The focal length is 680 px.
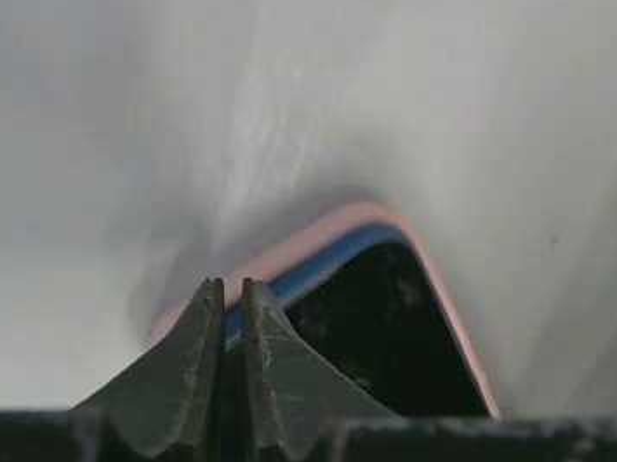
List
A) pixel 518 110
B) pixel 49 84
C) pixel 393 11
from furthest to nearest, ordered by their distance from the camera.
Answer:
pixel 518 110 > pixel 393 11 > pixel 49 84

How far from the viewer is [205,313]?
12.4 cm

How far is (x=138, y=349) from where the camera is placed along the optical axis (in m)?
0.169

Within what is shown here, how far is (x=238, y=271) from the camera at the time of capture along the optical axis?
0.170m

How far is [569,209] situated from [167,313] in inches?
4.55

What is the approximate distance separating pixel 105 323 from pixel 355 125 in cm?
7.8

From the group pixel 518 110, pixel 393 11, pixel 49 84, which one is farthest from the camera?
pixel 518 110

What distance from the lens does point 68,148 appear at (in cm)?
14.5

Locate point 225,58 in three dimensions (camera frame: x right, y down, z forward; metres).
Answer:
(-0.019, -0.039, 0.150)

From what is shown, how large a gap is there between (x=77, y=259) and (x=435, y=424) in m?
0.133

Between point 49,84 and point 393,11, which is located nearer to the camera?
point 49,84

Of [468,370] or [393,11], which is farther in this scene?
[468,370]

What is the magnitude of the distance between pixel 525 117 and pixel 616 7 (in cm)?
3.5

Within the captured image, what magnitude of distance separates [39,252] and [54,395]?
0.039 m

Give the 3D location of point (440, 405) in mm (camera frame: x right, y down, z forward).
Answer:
(36, 48, 192)

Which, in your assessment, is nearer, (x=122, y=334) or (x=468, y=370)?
(x=122, y=334)

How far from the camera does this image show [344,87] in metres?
0.162

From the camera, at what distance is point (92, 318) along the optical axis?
161 millimetres

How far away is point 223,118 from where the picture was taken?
15.5 cm

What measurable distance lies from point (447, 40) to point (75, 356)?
0.390 ft

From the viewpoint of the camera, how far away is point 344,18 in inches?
6.15

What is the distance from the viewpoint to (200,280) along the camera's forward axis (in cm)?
16.8

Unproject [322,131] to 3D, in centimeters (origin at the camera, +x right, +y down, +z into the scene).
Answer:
(0.3, -2.4, 16.5)
